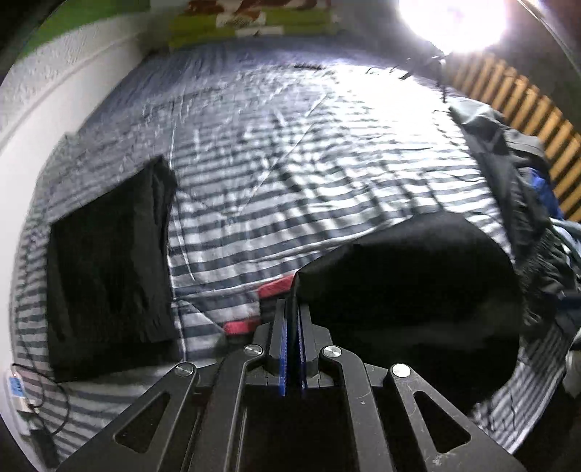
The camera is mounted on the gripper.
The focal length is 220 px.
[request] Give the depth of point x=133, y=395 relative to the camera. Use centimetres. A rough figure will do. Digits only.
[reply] 15
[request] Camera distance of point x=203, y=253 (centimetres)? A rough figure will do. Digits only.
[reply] 22
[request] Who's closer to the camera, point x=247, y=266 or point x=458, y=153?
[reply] point x=247, y=266
